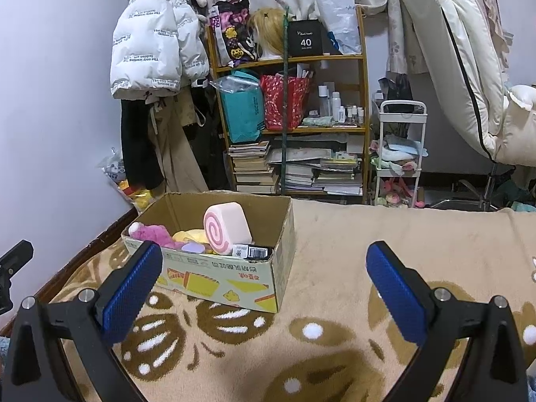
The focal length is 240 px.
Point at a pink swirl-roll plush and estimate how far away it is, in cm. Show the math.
Pixel: (226, 229)
Opposite edges: (218, 204), (233, 248)
Apparent size = √((233 - 218)² + (248 - 204)²) = 46 px
Real size ≈ 7.0 cm
Depth = focal length × real size / apparent size = 240 × 7.0 / 46 = 36.5 cm
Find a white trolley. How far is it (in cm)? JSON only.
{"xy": [400, 152], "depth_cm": 88.2}
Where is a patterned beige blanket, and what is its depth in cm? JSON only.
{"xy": [329, 325], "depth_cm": 27.5}
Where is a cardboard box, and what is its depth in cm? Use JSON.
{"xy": [222, 278], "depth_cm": 28.7}
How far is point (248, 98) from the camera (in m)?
1.023
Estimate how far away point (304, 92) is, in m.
1.037
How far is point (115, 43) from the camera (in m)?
0.722
